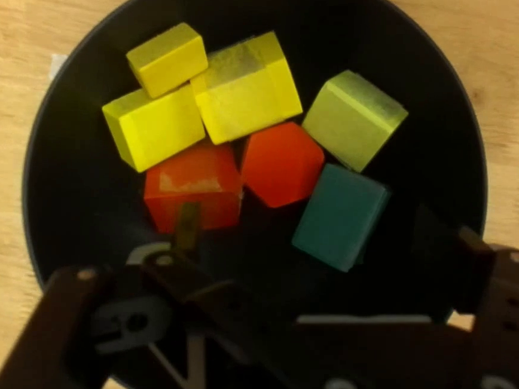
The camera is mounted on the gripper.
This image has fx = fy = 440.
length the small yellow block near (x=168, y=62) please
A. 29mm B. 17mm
A
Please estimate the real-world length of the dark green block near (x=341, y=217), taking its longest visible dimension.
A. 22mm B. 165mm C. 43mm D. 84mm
C
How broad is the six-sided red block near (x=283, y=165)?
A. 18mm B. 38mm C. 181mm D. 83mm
B
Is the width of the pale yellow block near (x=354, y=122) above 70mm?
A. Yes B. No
B
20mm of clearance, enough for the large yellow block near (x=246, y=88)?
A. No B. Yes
A
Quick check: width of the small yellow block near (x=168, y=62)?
21mm
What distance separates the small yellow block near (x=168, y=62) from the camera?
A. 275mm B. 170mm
B
